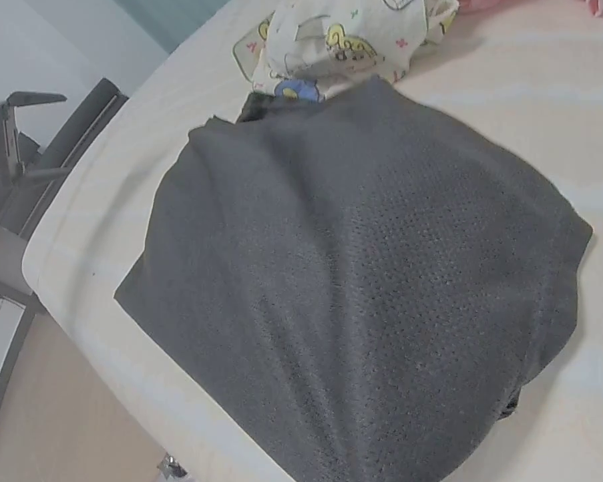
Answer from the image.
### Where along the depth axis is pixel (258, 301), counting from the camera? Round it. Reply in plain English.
I'd estimate 0.15 metres.

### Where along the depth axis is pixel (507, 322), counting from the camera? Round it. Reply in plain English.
I'd estimate 0.09 metres.

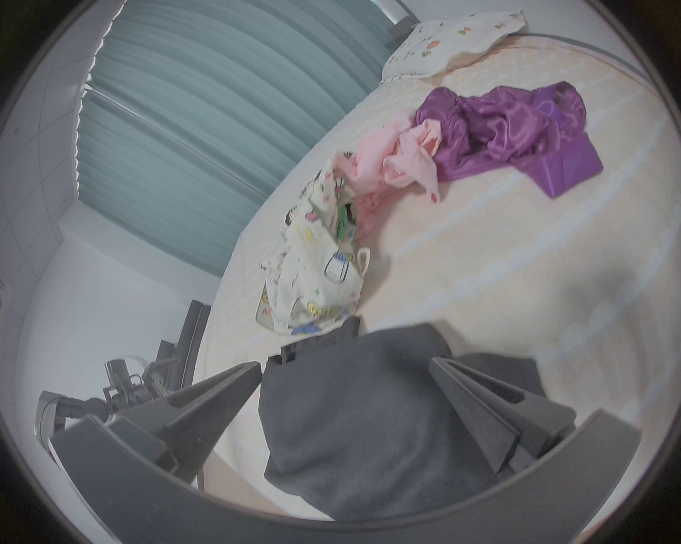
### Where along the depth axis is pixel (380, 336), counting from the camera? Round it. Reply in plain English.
I'd estimate 0.16 metres.

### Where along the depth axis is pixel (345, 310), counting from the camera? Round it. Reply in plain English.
I'd estimate 0.22 metres.

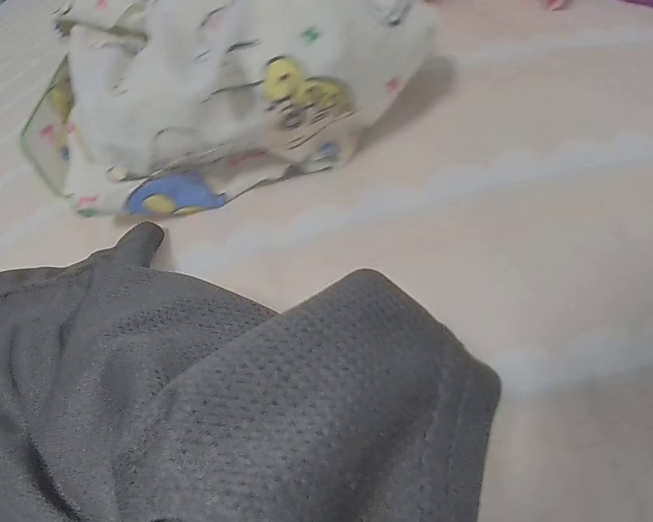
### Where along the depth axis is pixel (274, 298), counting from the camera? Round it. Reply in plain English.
I'd estimate 0.16 metres.

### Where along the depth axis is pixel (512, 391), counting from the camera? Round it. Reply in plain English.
I'd estimate 0.12 metres.

